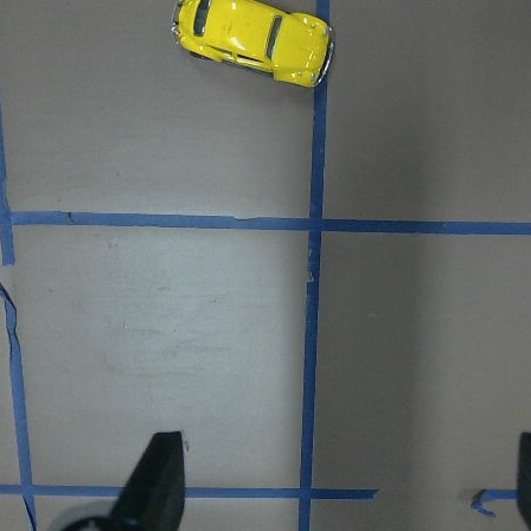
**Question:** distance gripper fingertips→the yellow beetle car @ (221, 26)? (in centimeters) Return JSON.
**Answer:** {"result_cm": 31.2}

